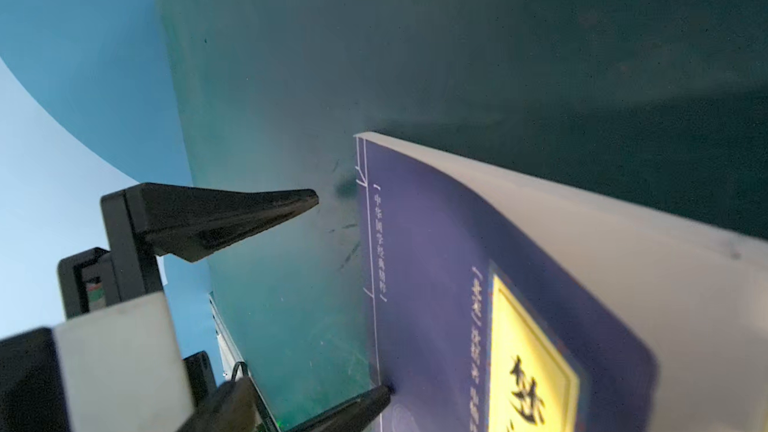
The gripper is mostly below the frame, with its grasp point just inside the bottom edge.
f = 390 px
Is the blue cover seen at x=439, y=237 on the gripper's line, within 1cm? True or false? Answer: False.
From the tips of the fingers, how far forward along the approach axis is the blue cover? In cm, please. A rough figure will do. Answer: Something like 5cm.
